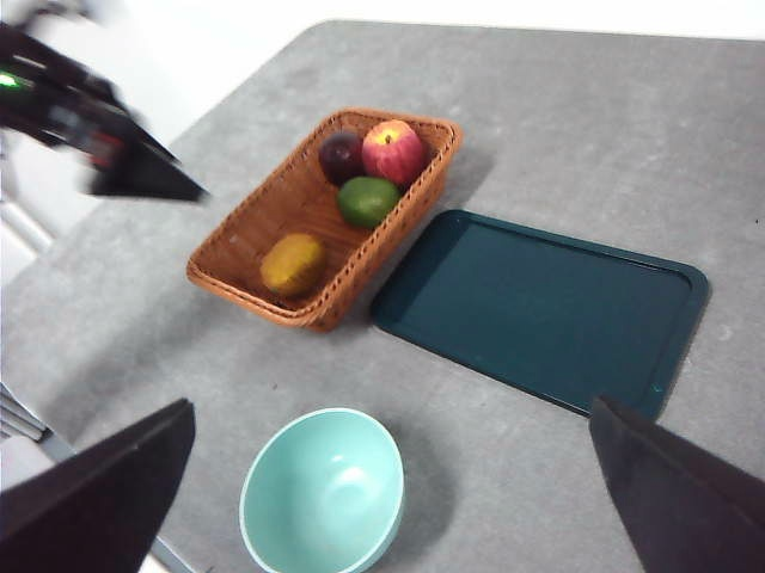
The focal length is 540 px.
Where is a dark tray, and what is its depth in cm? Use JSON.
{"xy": [545, 303], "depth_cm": 48.0}
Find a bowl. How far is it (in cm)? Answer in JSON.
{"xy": [322, 490], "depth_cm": 42.6}
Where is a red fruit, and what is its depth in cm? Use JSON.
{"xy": [393, 149], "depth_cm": 56.5}
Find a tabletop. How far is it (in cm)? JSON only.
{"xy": [575, 108], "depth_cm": 64.2}
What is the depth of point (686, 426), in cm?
38.7
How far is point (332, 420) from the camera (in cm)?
41.9
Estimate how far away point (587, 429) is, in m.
0.405
